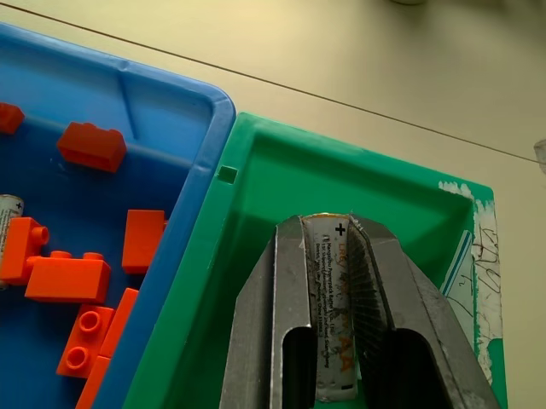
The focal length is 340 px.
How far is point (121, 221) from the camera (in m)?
0.190
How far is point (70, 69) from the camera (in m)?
0.163
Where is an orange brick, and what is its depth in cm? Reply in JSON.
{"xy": [94, 319], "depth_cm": 15.4}
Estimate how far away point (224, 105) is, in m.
0.154
